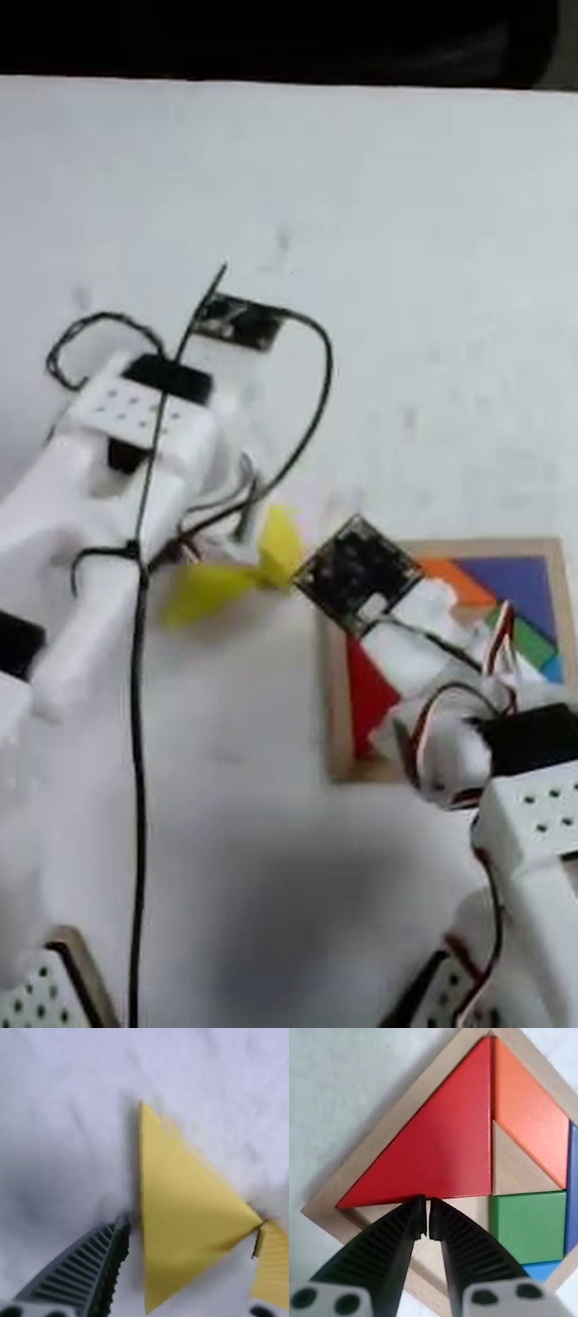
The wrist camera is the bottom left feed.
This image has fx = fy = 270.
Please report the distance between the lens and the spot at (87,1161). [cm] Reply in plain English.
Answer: The range from the camera to the spot at (87,1161) is 11.4 centimetres.
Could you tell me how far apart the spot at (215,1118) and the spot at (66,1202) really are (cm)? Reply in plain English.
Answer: From the spot at (215,1118) to the spot at (66,1202) it is 7.3 centimetres.
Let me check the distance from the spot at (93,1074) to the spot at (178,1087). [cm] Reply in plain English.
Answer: distance from the spot at (93,1074) to the spot at (178,1087) is roughly 3.1 centimetres
